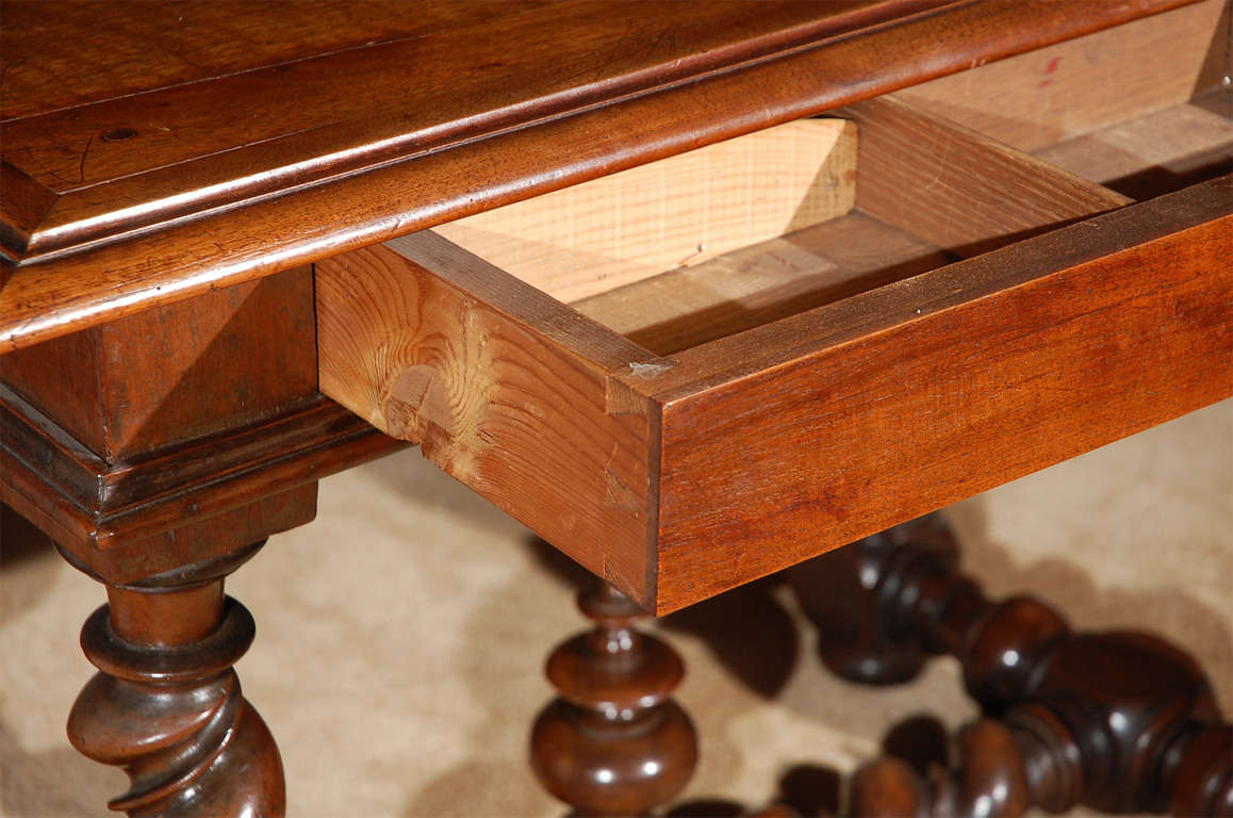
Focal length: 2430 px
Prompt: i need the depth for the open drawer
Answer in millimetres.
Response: Approximately 1034 mm

